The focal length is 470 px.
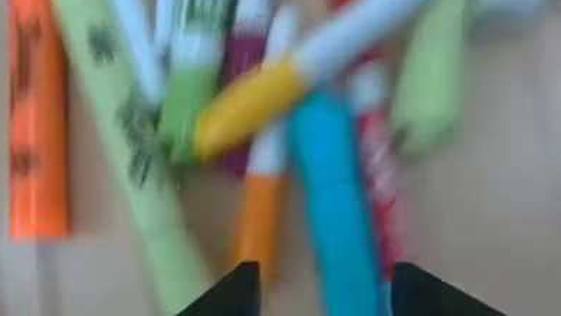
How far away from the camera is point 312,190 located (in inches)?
5.29

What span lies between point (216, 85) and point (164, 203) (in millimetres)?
41

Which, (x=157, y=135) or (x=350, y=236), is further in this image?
(x=157, y=135)

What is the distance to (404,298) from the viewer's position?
0.09 meters

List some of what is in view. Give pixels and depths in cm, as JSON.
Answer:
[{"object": "blue marker", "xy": [341, 260], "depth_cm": 12.8}]

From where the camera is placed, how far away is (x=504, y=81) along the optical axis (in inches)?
5.48

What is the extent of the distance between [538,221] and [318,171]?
64 millimetres

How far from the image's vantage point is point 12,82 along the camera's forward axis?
0.540ft

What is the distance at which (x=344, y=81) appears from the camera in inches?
5.42

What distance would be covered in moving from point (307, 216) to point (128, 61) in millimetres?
80

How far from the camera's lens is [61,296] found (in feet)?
0.55

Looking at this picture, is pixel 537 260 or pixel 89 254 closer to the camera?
pixel 537 260

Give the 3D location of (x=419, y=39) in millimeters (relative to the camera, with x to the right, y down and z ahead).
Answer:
(37, -32, 129)

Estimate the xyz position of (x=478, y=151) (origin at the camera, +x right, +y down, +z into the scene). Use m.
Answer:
(0.058, -0.002, 0.138)

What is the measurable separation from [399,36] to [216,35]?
2.22 inches

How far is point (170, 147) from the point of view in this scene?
0.15 m

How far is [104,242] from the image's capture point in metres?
0.17

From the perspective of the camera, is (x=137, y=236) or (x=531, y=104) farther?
(x=137, y=236)
